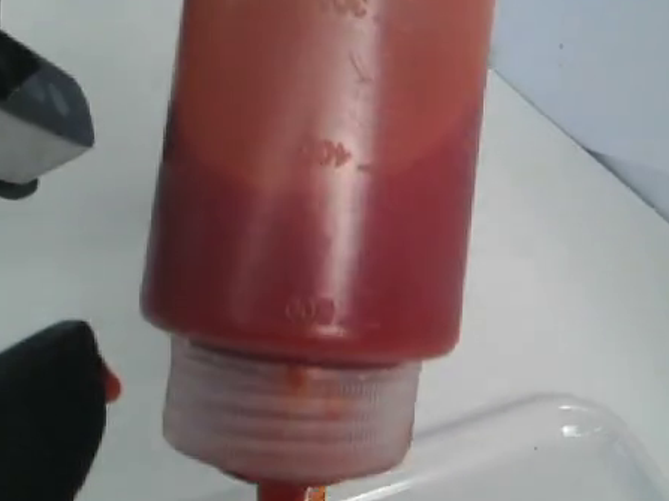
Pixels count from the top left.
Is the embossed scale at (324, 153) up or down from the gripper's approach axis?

up

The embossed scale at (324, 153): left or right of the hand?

left

